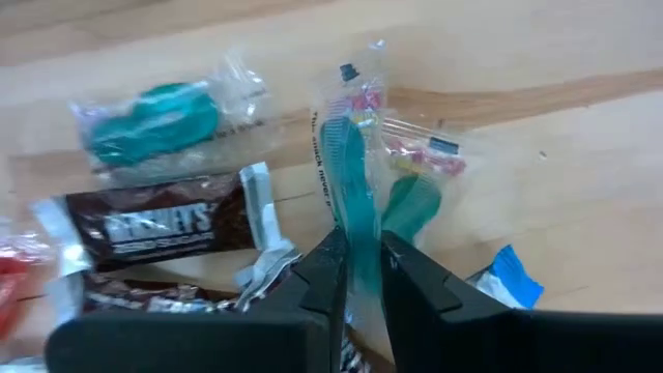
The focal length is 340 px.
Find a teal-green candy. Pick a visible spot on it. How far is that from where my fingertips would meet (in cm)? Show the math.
Where the fingertips would meet: at (365, 248), depth ≈ 11.0 cm
Teal-green candy: at (173, 118), depth ≈ 11.5 cm
Ahead = object depth - fingertip depth = 11.5 - 11.0 = 0.5 cm
Right of the fingertips ≈ -6.6 cm
Down from the fingertips ≈ -4.4 cm
Straight-line distance = sqrt(ahead^2 + right^2 + down^2) = sqrt(0.5^2 + (-6.6)^2 + (-4.4)^2) = 7.9 cm
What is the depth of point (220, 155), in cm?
12.6
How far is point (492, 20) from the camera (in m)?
0.13
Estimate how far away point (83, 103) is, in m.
0.13
